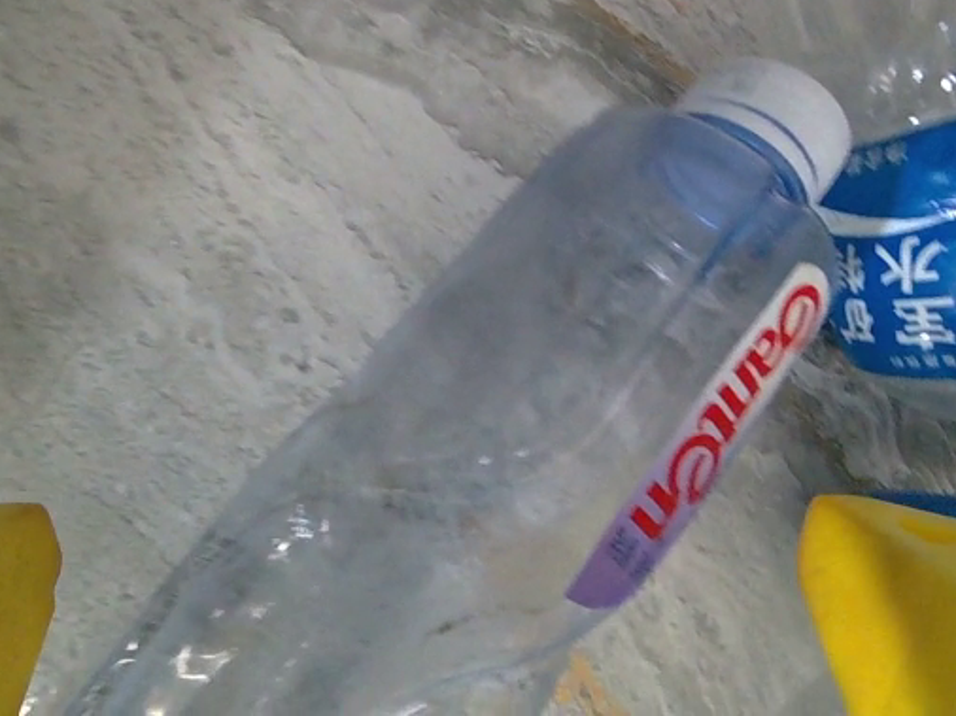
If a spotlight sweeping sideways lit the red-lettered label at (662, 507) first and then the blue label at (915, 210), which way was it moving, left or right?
Right

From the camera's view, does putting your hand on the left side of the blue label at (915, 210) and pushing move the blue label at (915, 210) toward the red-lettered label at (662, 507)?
No

